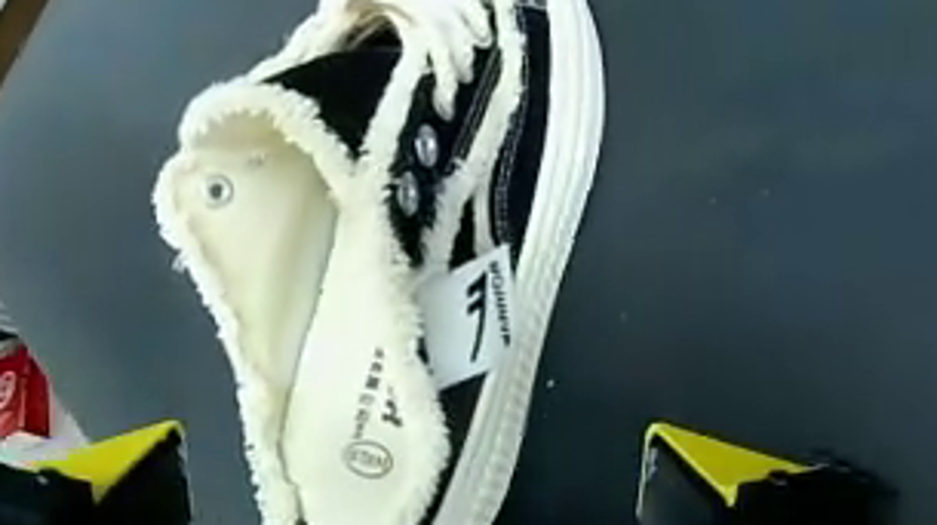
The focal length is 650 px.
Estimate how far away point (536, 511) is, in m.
0.20
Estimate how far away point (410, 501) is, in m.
0.17
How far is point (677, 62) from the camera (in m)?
0.23
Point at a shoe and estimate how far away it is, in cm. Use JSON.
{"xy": [397, 234], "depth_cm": 16.1}
